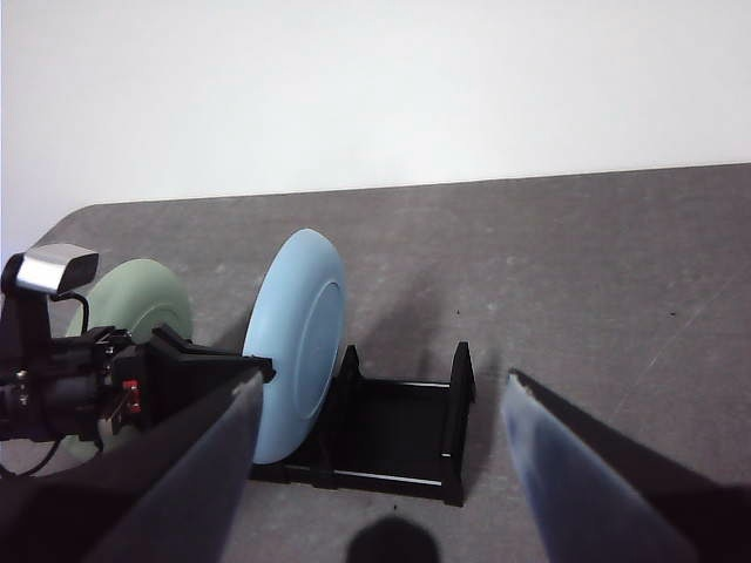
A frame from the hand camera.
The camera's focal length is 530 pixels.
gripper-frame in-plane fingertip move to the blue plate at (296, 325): Left by 0.06 metres, down by 0.10 metres.
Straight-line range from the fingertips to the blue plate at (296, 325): 0.26 metres.
